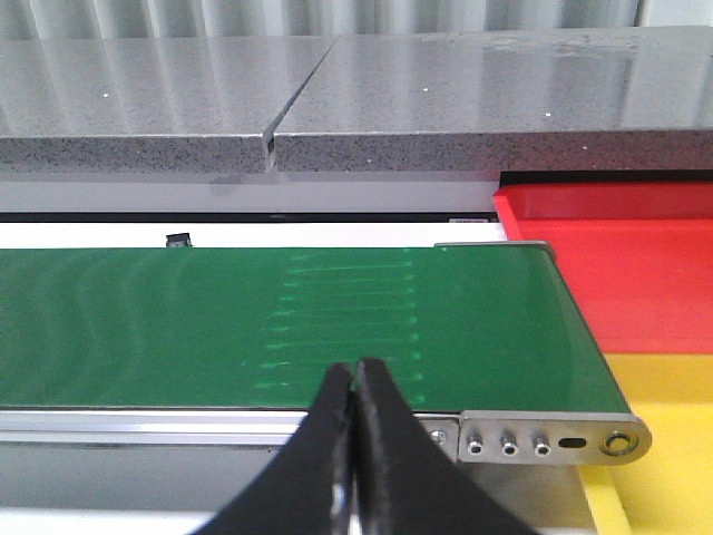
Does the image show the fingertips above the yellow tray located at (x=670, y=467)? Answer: Yes.
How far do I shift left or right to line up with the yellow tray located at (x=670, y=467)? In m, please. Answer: Roughly 0.163 m right for the yellow tray located at (x=670, y=467).
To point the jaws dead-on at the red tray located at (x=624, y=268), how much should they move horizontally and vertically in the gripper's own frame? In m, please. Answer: The sideways and vertical offset from the gripper's axis to the red tray located at (x=624, y=268) is 0.224 m right and 0.103 m down.
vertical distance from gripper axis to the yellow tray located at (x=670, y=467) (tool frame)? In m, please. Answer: It's 0.137 m down.
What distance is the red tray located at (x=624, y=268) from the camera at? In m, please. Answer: 0.467 m or so.
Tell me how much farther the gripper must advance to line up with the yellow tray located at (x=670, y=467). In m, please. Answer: The yellow tray located at (x=670, y=467) is 0.137 m ahead.
